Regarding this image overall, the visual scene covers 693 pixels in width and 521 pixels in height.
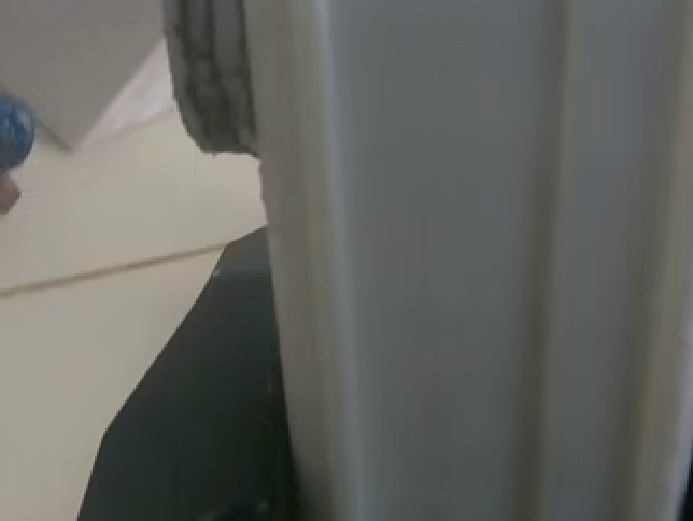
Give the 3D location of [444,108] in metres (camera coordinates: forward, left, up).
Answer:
(0.056, -0.007, 0.010)

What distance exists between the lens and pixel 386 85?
56 millimetres

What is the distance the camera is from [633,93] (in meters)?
0.057

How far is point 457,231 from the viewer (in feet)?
0.190

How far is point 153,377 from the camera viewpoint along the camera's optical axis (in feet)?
0.219

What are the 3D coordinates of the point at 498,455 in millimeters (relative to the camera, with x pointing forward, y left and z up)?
(60, -10, -13)

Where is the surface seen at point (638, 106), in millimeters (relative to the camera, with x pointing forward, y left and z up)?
(57, -20, 10)

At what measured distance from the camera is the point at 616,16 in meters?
0.056

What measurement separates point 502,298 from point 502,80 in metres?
0.015

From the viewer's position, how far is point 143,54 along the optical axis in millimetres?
402

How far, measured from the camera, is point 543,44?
0.056 meters

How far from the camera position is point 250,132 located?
0.209 ft

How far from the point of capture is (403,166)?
0.057 m
